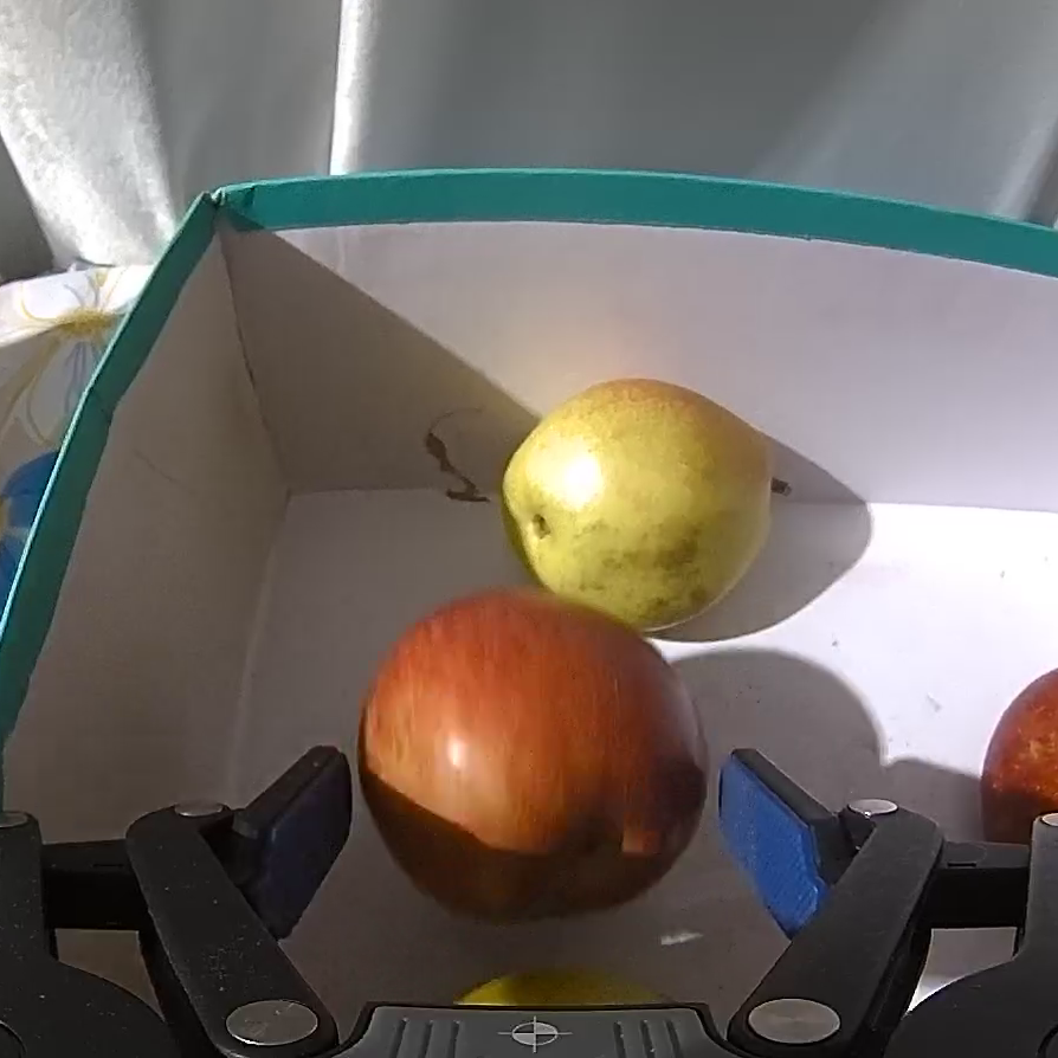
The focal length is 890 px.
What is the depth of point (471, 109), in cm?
28.9
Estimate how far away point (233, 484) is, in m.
0.214
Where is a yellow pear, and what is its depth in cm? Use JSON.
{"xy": [637, 494], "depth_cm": 19.8}
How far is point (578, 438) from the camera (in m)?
0.203
